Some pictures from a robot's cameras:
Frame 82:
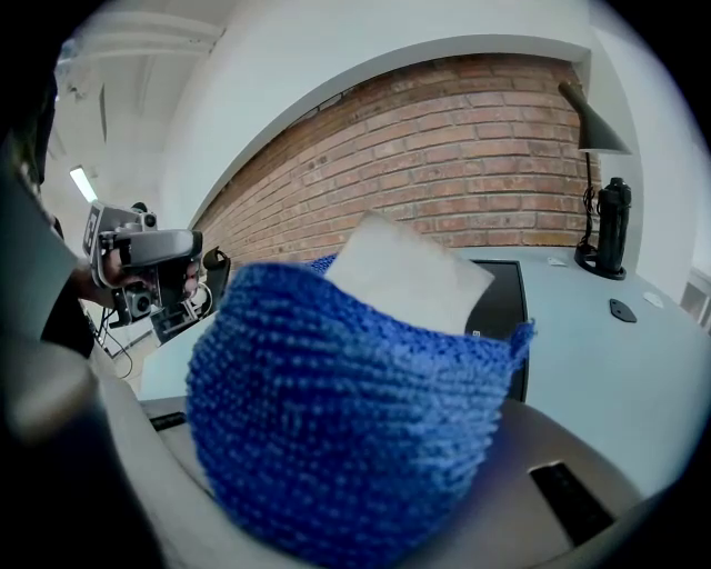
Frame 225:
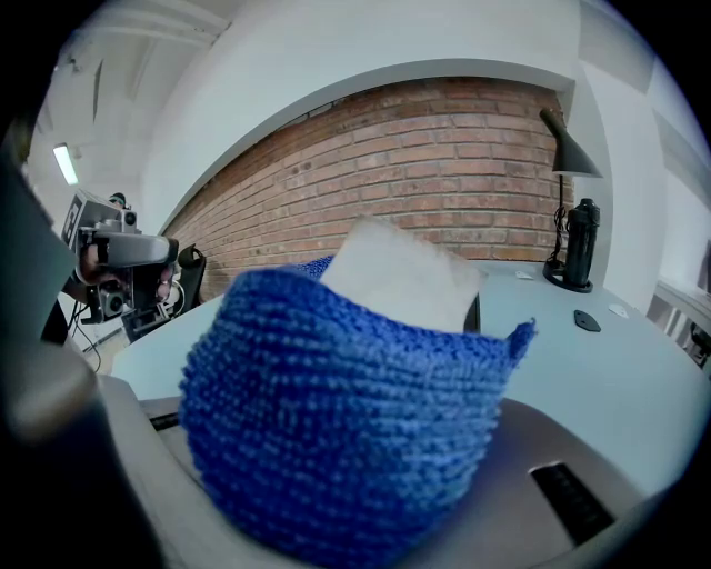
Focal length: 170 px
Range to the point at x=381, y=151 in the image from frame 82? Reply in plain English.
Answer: I'd estimate 20.4 in.
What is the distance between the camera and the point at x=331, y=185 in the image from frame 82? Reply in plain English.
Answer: About 26.1 in.
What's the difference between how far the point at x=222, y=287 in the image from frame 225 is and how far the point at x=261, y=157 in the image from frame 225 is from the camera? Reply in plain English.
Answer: That's about 22.8 in.
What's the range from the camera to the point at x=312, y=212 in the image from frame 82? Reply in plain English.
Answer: The point at x=312, y=212 in the image from frame 82 sits about 30.2 in away.
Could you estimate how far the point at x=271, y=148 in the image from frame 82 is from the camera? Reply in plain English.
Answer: It's roughly 28.0 in from the lens.
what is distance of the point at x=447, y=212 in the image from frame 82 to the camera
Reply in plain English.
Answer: The point at x=447, y=212 in the image from frame 82 sits about 20.0 in away.
